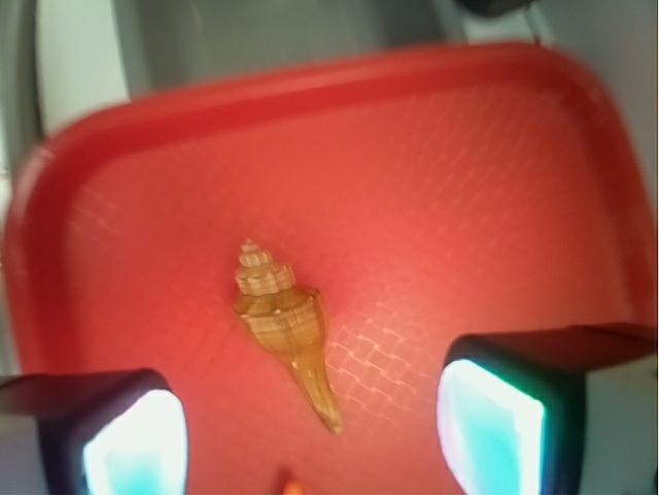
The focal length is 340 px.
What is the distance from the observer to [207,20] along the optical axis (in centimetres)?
15.9

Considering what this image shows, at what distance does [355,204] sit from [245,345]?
7.8cm

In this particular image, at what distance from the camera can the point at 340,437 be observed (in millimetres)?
142

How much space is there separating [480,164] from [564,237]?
0.183 ft

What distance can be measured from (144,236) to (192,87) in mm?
67

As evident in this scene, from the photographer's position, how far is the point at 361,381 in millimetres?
145

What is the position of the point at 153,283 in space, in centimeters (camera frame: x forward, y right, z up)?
(14.2, -6.7, -1.3)

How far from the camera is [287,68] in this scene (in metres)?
0.148

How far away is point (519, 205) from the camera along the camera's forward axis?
15.9cm

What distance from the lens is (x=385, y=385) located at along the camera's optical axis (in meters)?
0.146

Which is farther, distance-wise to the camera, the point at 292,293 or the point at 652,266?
the point at 652,266

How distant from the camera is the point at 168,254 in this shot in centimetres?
14.3

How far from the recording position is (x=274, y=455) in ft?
0.457

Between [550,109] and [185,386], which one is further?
[550,109]

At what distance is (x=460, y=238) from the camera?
15.5 cm

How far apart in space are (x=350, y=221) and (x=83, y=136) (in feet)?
0.390

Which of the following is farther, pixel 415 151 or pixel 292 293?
pixel 415 151

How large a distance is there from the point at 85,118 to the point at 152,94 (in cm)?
3.0

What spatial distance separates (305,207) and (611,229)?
0.156 meters

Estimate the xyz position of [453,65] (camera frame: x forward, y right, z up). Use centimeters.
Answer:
(15.5, 6.6, 8.8)

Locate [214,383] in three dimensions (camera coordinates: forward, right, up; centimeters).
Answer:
(14.0, -4.1, -5.4)
